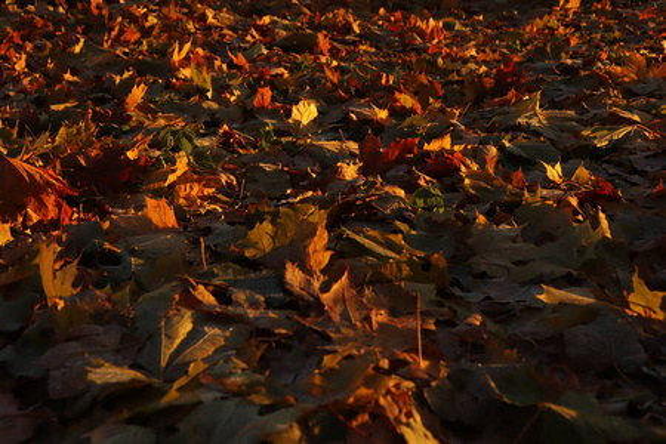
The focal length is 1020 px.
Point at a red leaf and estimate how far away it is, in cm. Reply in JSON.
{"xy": [108, 170], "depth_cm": 163.1}
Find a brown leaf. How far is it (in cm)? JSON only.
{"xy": [344, 302], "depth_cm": 119.8}
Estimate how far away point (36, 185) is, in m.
1.49
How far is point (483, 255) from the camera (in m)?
1.37
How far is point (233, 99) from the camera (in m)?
2.17
